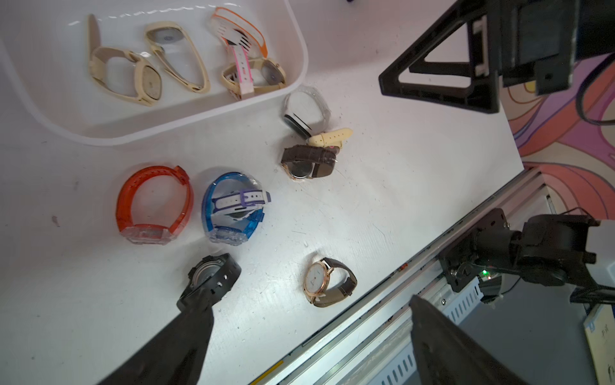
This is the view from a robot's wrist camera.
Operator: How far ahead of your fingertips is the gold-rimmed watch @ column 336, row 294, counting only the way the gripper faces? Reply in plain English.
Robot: For the fingertips to be even with the gold-rimmed watch @ column 336, row 294, the arm must advance 13.2cm.
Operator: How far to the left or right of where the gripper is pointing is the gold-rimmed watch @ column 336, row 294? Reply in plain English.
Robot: The sideways correction needed to align the end effector with the gold-rimmed watch @ column 336, row 294 is 3.7cm right.
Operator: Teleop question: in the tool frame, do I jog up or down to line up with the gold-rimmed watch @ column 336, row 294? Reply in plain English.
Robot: In gripper coordinates, the vertical direction toward the gold-rimmed watch @ column 336, row 294 is down.
